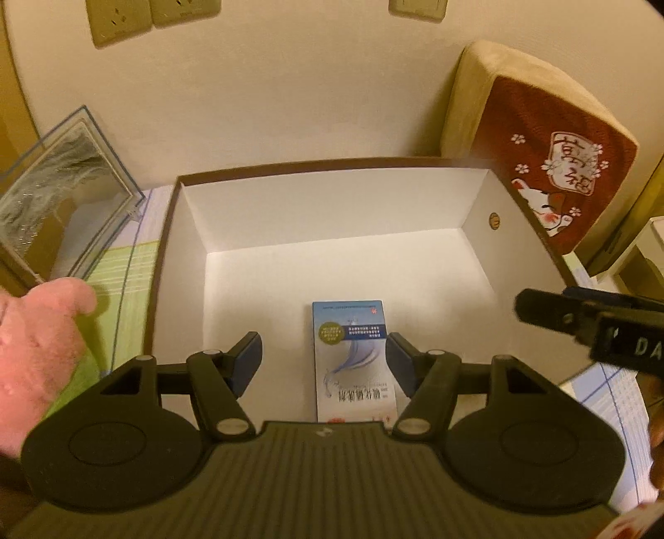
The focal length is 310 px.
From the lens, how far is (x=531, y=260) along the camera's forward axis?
0.267 metres

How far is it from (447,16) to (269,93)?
0.280m

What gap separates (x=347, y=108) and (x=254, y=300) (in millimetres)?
299

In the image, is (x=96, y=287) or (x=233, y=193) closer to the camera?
(x=233, y=193)

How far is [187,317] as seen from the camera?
10.06 inches

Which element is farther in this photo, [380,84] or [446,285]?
[380,84]

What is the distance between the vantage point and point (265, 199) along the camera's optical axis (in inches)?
11.90

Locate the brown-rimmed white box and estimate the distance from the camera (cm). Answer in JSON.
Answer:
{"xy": [332, 216], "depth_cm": 33.9}

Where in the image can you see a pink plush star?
[37,344]

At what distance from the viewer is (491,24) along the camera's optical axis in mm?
312

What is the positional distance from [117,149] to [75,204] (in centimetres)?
11.3

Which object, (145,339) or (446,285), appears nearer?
(145,339)

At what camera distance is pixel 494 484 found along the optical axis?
0.127ft

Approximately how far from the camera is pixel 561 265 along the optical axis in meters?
0.226

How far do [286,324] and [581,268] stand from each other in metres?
0.457

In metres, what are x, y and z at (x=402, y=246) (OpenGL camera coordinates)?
(0.096, 0.022, -0.373)

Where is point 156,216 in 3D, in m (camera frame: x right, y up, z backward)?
(-0.239, 0.067, -0.392)

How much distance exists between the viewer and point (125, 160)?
375 millimetres

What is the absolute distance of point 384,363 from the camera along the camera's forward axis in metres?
0.246
